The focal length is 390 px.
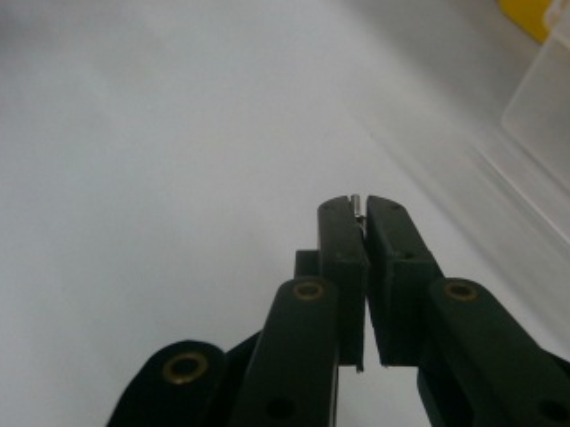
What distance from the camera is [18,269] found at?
210mm

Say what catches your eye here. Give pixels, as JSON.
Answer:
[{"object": "small metal pin", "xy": [358, 207]}]

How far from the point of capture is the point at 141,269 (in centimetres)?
20.1

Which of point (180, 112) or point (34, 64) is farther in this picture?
point (34, 64)

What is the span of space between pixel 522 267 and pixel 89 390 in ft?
0.681

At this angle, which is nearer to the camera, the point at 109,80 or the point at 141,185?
the point at 141,185

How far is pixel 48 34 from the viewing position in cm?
26.8

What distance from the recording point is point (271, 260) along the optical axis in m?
0.192

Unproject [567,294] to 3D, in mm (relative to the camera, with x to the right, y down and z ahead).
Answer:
(129, 37, 165)

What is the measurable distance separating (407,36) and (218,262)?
0.569 feet

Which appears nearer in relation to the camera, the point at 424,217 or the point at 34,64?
the point at 424,217

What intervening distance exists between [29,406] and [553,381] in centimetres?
21.3

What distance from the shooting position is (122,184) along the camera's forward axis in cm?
22.0

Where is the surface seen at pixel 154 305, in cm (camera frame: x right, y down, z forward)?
(-6.3, 4.4, 19.3)

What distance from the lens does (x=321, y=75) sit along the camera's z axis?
22.8 centimetres

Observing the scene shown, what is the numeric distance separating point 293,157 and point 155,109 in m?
0.089

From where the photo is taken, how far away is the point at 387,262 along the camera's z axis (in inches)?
3.03

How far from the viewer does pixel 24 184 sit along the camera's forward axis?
22.9cm
